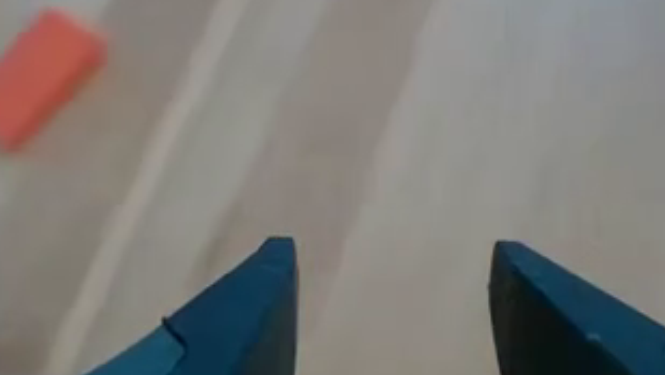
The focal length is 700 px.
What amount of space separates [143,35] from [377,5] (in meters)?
0.110

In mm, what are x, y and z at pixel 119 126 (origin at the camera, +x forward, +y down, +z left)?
(306, -27, 94)

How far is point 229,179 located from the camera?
0.303m

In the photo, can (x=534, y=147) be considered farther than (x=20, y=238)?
Yes

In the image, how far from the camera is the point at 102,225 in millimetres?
294

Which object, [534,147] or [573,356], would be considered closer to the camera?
[573,356]

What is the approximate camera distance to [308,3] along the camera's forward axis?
1.072ft

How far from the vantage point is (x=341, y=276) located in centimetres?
29.6

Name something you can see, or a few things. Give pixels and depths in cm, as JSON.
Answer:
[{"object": "red block", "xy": [31, 78], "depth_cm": 29.4}]

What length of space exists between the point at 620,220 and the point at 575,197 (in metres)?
0.022

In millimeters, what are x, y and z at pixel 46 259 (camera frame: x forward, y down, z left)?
(289, 30, 118)

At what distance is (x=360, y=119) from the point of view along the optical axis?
31.4 centimetres

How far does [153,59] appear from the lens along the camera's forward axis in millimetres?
314

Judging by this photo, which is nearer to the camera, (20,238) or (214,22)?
(20,238)

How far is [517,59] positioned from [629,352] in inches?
10.83

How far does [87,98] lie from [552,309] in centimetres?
26.9

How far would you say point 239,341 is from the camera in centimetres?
7.2

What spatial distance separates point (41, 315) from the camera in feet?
0.932
